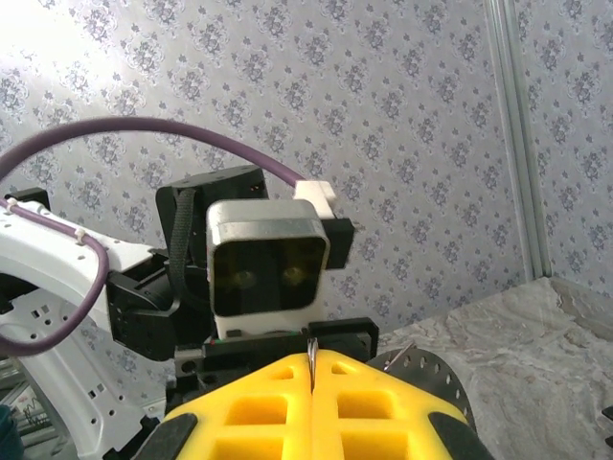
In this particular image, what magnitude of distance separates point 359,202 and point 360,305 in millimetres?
216

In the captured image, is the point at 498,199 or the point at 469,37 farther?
the point at 498,199

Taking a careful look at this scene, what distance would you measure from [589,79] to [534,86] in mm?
113

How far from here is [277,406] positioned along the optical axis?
0.234 ft

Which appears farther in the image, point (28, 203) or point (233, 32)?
point (233, 32)

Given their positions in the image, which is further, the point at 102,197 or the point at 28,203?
the point at 102,197

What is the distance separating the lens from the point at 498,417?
481mm

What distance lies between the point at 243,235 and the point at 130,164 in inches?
24.50

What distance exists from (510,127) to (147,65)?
0.70m

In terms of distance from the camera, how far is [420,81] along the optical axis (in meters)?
0.72

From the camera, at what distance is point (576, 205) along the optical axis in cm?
68.6

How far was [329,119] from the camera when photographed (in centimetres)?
70.4

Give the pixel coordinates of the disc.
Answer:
(431, 374)

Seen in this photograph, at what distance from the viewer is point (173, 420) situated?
0.06m

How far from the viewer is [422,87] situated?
0.72 m

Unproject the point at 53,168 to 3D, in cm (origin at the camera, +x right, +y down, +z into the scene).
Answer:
(-44.6, -10.9, 64.9)

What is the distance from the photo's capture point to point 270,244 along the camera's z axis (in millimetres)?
134

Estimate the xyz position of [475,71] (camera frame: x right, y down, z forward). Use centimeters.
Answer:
(32.9, -31.2, 72.8)
